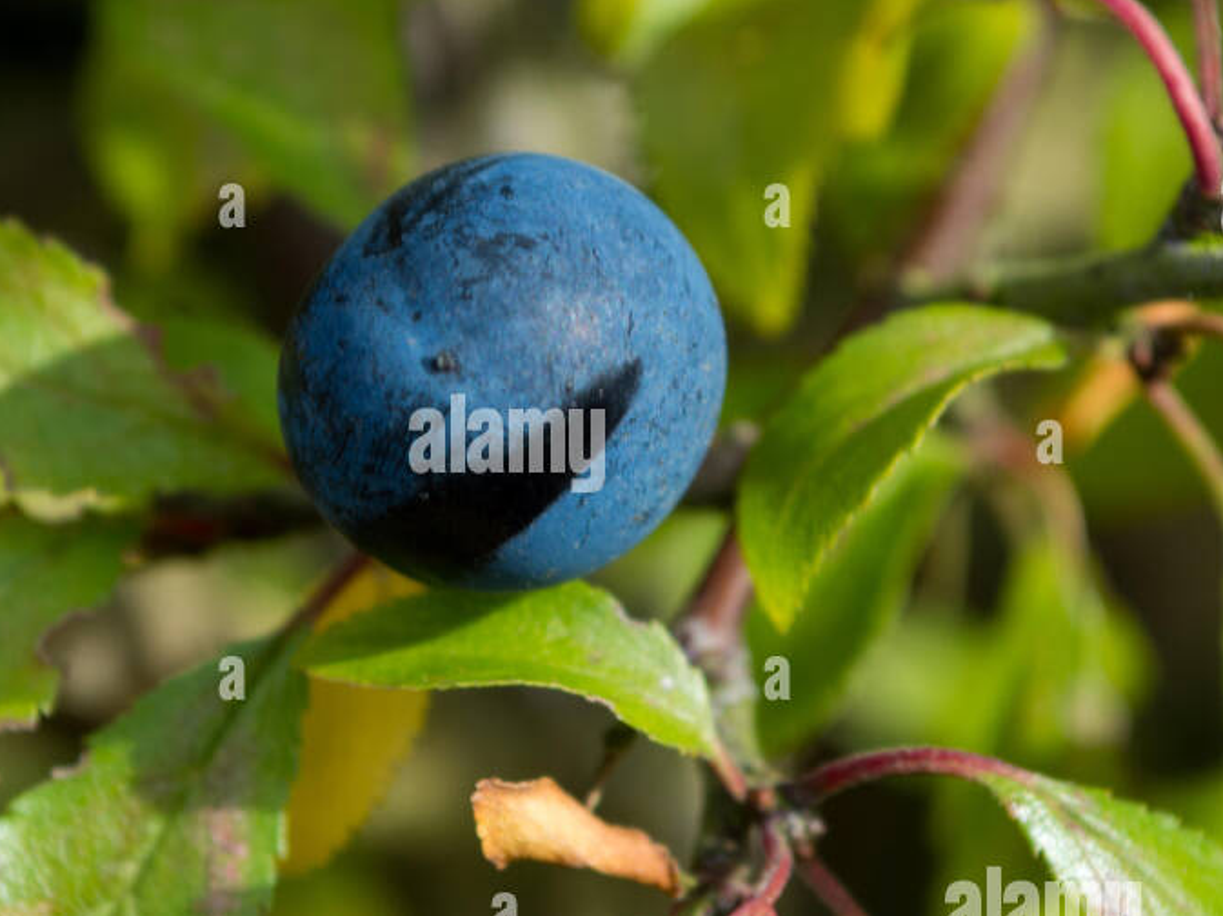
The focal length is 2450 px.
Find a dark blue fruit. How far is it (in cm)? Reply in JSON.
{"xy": [506, 373], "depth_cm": 6.5}
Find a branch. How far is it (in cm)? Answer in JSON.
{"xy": [1145, 278], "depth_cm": 7.4}
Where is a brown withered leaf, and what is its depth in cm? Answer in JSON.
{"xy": [564, 835], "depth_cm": 6.9}
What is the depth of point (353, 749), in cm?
8.0
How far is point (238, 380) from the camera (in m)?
0.078
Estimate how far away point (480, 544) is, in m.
0.067
